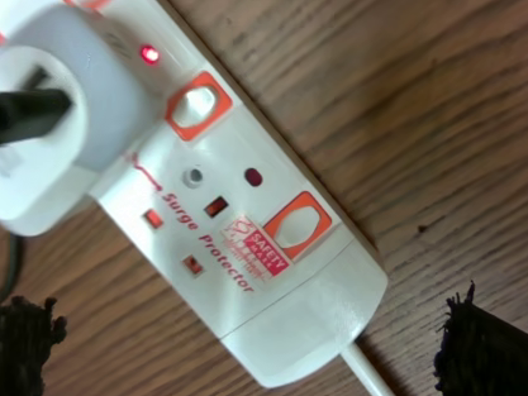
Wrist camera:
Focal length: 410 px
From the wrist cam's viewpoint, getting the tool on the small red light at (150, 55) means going up.
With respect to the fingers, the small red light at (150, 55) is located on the left.
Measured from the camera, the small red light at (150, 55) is 14 cm away.
